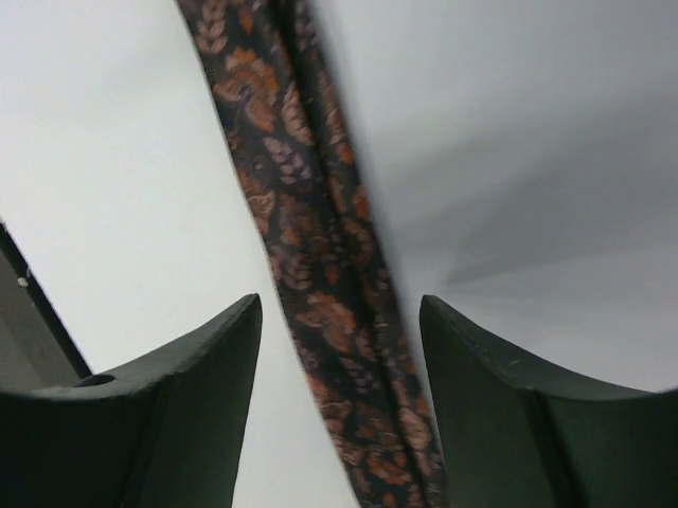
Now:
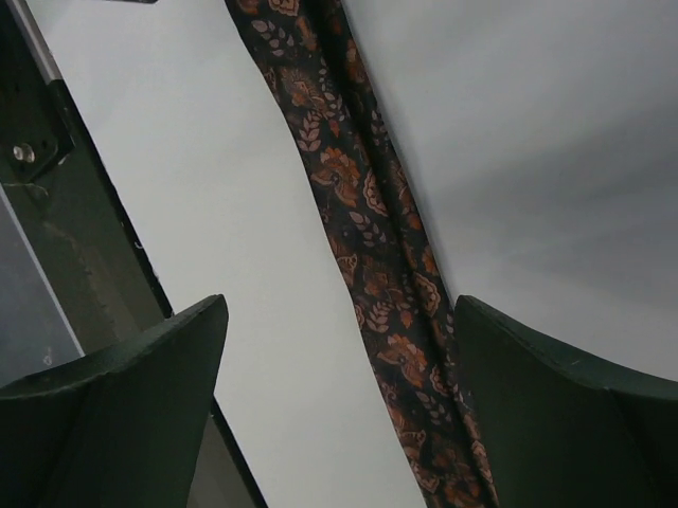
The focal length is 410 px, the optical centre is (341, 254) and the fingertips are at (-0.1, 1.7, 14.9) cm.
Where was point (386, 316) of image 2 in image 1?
[307, 271]
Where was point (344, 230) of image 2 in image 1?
[257, 161]
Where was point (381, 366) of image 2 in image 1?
[301, 330]
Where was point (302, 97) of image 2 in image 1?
out of view
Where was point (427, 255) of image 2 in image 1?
[360, 196]
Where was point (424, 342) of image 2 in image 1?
[353, 301]
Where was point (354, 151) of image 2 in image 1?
[272, 55]
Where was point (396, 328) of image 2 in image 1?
[319, 285]
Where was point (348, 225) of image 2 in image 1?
[261, 156]
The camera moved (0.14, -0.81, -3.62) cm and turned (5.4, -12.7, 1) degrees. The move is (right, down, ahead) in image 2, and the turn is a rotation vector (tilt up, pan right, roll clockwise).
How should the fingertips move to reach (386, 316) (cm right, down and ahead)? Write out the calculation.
Same point in image 1: (307, 271)
Lens distortion: small
Corrected for the turn = (307, 271) rotated by (-5.4, 12.7, -1) degrees = (399, 310)
Parallax in x = 399 − 386 = 13 px
Pixels from centre = 399 − 341 = 58 px
Depth = (focal length × move right − pixels from centre × move ahead) ÷ parallax = (410 × 0.14 − 58 × (-3.62)) ÷ 13 = (57.4 − (-209.96)) ÷ 13 = 267.36 ÷ 13 = 20.6 cm
Right of the camera = (x − centre x) × depth ÷ focal length = (386 − 341) × 20.6 ÷ 410 = 2.3 cm
Down from the camera = (y − centre y) × depth ÷ focal length = (316 − 254) × 20.6 ÷ 410 = 3.1 cm
Offset = (right, down, depth) − fingertips = (2.3, 3.1, 20.6) − (-0.1, 1.7, 14.9) = (2.4, 1.4, 5.7) cm
Would the fingertips close on that exact spot? no
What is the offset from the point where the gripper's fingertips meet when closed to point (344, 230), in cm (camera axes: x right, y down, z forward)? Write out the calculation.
Same point in image 1: (257, 161)
Lens distortion: small
Corrected for the turn = (257, 161) rotated by (-5.4, 12.7, -1) degrees = (348, 203)
Parallax in y = 203 − 230 = -27 px
Pixels from centre = 203 − 254 = -51 px
Depth = (focal length × move down − pixels from centre × move ahead) ÷ parallax = (410 × (-0.81) − (-51) × (-3.62)) ÷ (-27) = (-332.1 − 184.62) ÷ (-27) = -516.72 ÷ (-27) = 19.1 cm
Right of the camera = (x − centre x) × depth ÷ focal length = (344 − 341) × 19.1 ÷ 410 = 0.1 cm
Down from the camera = (y − centre y) × depth ÷ focal length = (230 − 254) × 19.1 ÷ 410 = -1.1 cm
Offset = (right, down, depth) − fingertips = (0.1, -1.1, 19.1) − (-0.1, 1.7, 14.9) = (0.2, -2.8, 4.2) cm
Would the fingertips close on that exact spot? no
